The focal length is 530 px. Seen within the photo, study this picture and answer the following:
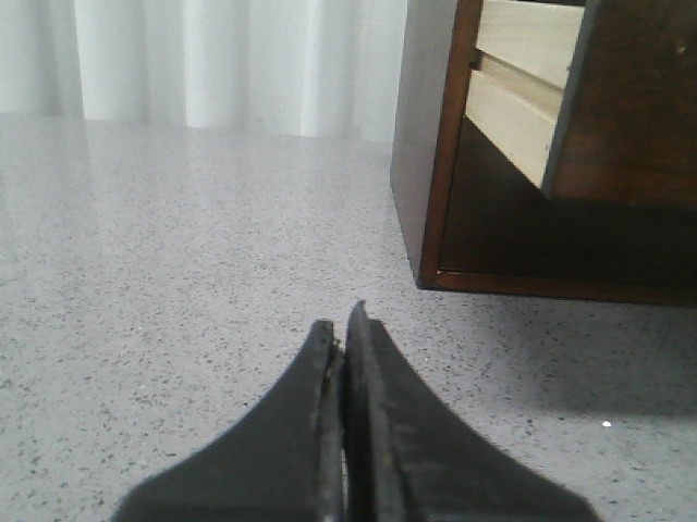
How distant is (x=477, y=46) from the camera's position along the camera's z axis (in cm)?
29.0

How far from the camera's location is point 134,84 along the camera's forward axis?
71.8 centimetres

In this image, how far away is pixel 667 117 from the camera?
0.171 metres

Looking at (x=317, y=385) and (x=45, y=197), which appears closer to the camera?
(x=317, y=385)

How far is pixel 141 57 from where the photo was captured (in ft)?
2.307

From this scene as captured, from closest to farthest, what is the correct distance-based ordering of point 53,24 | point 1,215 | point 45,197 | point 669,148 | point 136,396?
point 669,148 < point 136,396 < point 1,215 < point 45,197 < point 53,24

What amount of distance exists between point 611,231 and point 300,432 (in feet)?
1.027

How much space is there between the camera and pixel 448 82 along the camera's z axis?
302mm

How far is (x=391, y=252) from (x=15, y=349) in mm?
242

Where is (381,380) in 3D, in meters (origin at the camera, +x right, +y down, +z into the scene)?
(0.005, 0.024, 0.090)

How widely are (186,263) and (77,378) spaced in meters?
0.126

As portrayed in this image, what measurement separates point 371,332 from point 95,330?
0.220 metres

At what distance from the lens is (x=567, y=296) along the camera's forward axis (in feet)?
1.147

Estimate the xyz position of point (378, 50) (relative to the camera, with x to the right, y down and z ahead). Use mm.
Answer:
(38, -246, 708)

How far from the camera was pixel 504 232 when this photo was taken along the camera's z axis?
0.334 meters

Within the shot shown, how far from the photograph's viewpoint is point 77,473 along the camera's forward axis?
0.197 m

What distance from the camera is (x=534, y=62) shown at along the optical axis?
210 mm

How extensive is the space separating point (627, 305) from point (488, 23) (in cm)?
20.5

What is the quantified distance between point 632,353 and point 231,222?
29.8 centimetres

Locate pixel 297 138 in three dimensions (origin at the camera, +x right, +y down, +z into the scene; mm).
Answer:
(-71, -136, 739)

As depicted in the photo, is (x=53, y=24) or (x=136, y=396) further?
(x=53, y=24)

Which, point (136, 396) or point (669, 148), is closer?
point (669, 148)

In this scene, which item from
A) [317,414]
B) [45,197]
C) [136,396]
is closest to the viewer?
[317,414]
